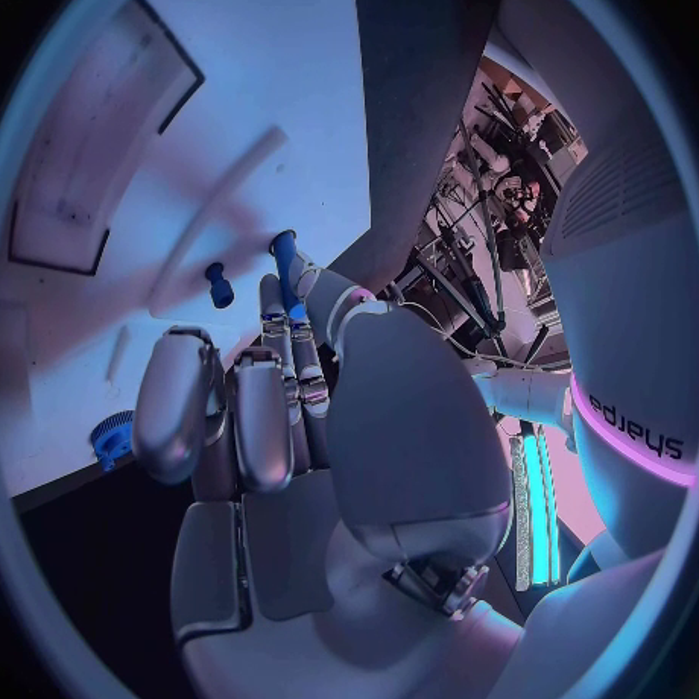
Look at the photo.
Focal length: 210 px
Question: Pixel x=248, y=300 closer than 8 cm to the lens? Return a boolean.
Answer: false

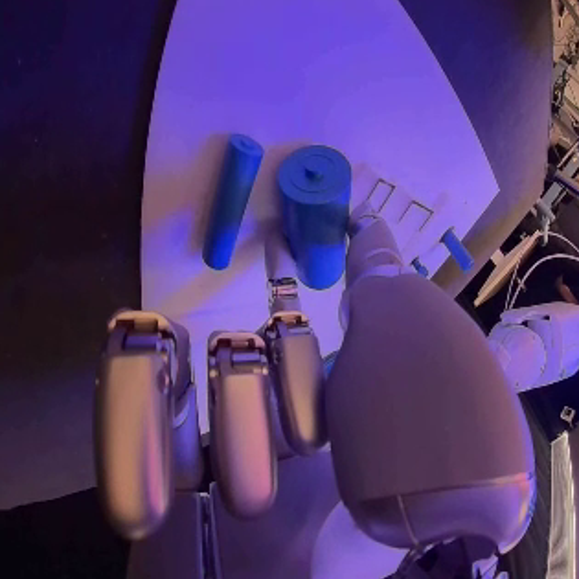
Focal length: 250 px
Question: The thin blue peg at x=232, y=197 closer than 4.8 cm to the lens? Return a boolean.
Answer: false

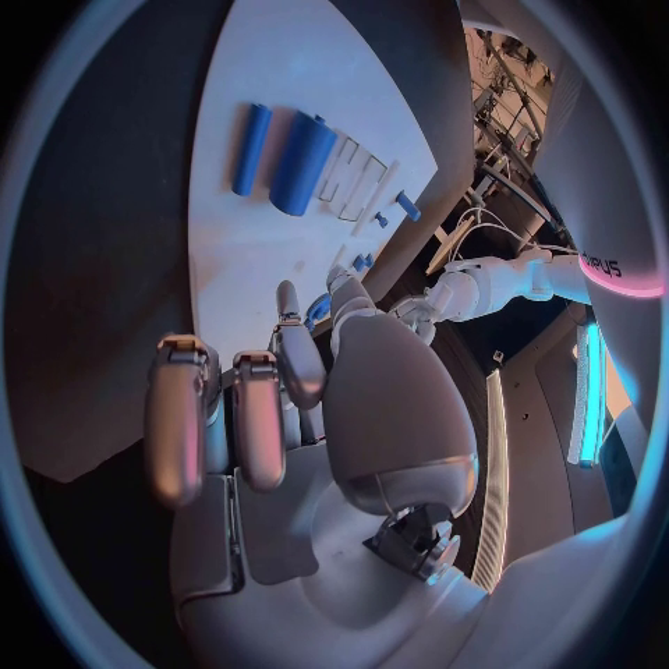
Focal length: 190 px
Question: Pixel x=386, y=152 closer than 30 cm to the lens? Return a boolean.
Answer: true

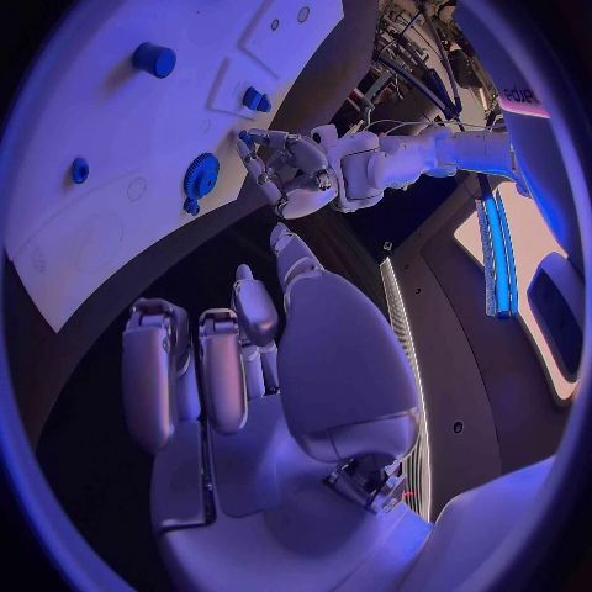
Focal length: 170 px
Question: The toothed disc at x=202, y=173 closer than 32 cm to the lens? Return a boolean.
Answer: true

